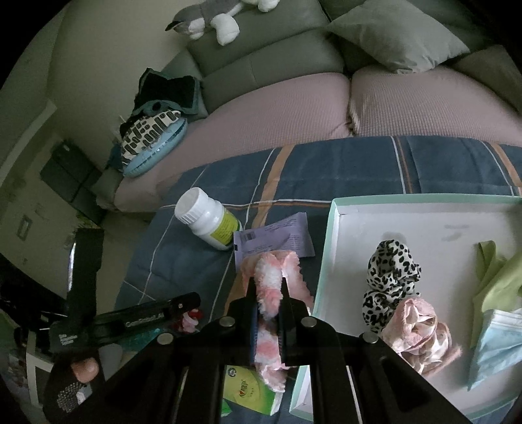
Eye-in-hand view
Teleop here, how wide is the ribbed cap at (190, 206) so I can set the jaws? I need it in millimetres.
approx. 49mm
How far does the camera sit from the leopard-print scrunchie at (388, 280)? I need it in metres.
approx. 0.134m
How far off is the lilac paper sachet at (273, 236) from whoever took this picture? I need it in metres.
approx. 0.249m
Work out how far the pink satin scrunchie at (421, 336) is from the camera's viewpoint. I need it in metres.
approx. 0.092m
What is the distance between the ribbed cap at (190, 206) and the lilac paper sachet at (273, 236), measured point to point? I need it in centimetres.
approx. 11.0cm
